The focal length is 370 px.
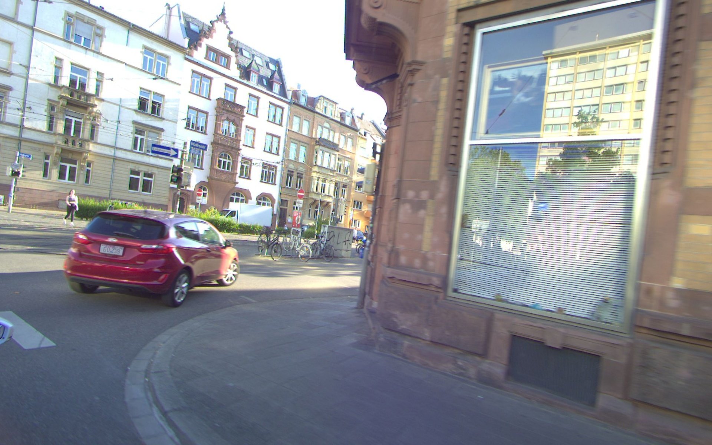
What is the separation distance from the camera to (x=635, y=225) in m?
3.15

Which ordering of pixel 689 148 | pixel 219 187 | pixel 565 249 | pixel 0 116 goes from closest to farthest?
pixel 689 148
pixel 565 249
pixel 0 116
pixel 219 187

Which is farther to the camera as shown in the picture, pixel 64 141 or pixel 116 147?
pixel 116 147

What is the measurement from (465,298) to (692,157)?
234 cm

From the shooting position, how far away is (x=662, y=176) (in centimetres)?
324

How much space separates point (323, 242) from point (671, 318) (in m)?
17.0

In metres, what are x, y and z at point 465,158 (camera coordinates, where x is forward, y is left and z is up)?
(4.23, -1.25, 0.82)

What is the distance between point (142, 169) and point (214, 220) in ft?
45.4

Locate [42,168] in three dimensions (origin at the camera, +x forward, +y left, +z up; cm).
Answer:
(3097, 2670, 519)

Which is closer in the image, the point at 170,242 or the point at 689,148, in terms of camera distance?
the point at 689,148

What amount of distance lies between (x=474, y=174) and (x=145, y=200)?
40.1m

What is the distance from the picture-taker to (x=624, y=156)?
12.8ft

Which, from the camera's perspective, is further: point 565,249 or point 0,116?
point 0,116

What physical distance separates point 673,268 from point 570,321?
939 millimetres

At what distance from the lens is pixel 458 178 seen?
4259 millimetres

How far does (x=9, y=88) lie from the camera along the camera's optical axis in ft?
95.2

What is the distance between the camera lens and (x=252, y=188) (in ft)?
152

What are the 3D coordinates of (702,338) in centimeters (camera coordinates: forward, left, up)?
(293, -277, -82)

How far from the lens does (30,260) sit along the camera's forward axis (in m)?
7.85

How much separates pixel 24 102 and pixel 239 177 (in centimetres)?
1989

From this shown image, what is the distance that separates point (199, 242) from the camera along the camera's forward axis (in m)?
6.83

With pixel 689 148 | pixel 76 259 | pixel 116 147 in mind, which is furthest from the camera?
pixel 116 147

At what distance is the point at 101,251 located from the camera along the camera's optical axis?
17.0 ft
